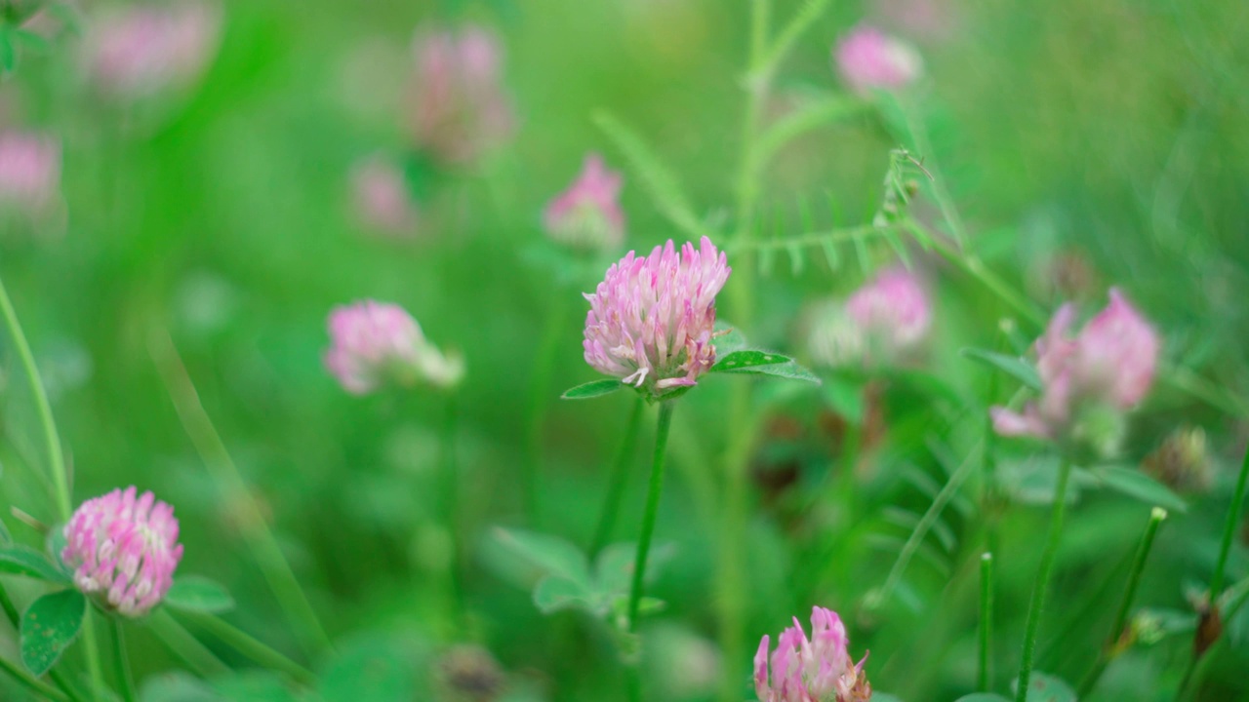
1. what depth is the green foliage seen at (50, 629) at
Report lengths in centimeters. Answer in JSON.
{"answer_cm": 25.2}
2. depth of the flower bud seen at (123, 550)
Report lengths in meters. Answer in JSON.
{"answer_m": 0.252}
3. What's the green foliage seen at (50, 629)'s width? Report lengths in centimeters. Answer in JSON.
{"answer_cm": 1.0}
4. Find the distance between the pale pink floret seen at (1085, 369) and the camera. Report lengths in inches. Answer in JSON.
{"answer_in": 10.2}
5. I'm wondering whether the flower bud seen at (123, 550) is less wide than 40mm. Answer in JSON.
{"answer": true}
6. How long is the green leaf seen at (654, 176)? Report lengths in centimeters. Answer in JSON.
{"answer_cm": 3.2}
